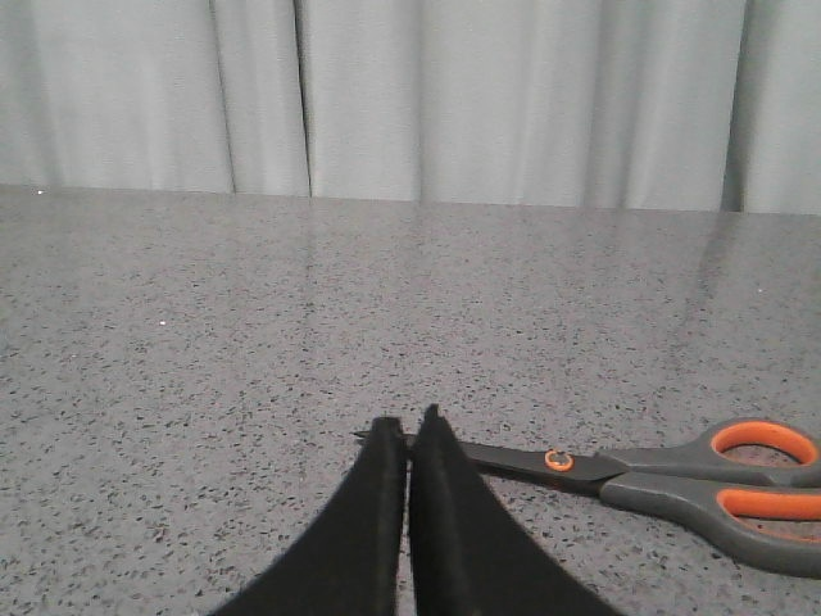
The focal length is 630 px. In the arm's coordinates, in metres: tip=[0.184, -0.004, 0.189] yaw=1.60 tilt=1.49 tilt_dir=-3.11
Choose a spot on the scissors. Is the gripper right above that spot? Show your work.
Scissors: at (688, 484)
Where the gripper would land: below the image
Offset right in the image ≈ 0.109 m
Offset up in the image ≈ 0.088 m
Image right, in the arm's axes = (cos(yaw), sin(yaw)) = (cos(1.60), sin(1.60)) = (-0.029, 1.000)
Image up, in the arm's axes = (-sin(yaw), cos(yaw)) = (-1.000, -0.029)
Move = offset right × image right + offset up × image up = 0.109 × (-0.029, 1.000) + 0.088 × (-1.000, -0.029) = (-0.091, 0.106) m
New position = tip + move = (0.184, -0.004) + (-0.091, 0.106) = (0.093, 0.102) m
Length of the move = √((-0.091)² + 0.106²) = 0.140 m
Lined up (within 0.02 m)? 0.140 ≥ 0.02, so no
